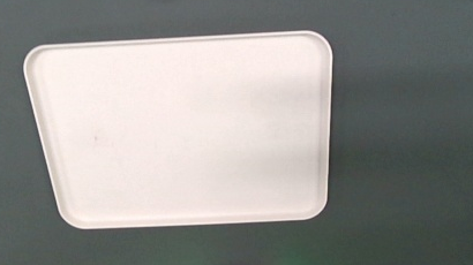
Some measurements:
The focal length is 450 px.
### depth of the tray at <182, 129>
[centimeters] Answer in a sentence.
In this image, the depth of the tray at <182, 129> is roughly 57.7 centimeters.

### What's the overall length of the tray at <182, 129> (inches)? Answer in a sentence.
The longest visible dimension of the tray at <182, 129> is 14.6 inches.

